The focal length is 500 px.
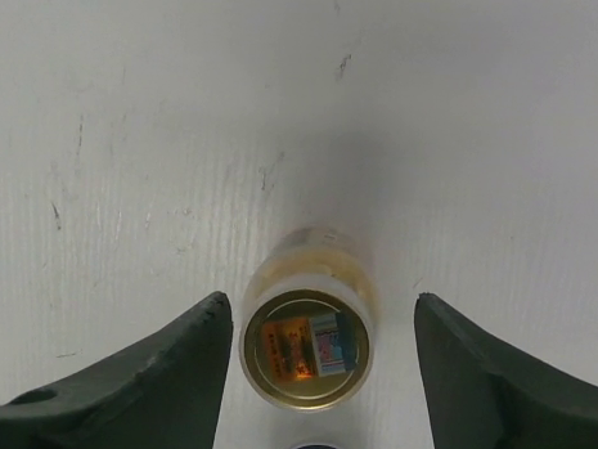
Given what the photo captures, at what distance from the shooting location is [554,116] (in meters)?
0.22

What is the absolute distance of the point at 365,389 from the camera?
0.791 feet

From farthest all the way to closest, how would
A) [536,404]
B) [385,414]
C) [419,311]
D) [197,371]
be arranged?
[385,414], [419,311], [197,371], [536,404]

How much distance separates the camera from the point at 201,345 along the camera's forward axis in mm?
112

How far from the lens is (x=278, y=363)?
145 millimetres

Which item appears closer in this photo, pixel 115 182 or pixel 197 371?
pixel 197 371

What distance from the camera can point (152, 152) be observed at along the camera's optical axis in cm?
23.7

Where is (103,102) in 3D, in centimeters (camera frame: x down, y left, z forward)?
(-5.6, 8.9, 23.6)

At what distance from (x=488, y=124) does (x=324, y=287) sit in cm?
12.7

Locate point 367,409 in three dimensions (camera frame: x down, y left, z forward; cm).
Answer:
(9.1, -3.4, 24.2)

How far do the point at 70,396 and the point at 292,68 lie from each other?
0.18 meters

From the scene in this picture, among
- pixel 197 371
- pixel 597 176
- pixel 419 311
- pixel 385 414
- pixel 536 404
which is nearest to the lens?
pixel 536 404

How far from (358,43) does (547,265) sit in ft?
0.44

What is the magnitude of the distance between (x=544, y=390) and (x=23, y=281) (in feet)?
0.81

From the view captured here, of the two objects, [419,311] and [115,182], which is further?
[115,182]

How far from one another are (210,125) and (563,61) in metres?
0.16

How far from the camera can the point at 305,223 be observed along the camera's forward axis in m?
0.23

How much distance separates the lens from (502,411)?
7.3 centimetres

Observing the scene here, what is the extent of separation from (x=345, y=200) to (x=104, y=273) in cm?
12.1

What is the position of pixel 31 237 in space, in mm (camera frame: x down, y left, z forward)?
(6, 128, 247)

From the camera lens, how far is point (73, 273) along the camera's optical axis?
9.74 inches

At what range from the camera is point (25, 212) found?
24.6 centimetres
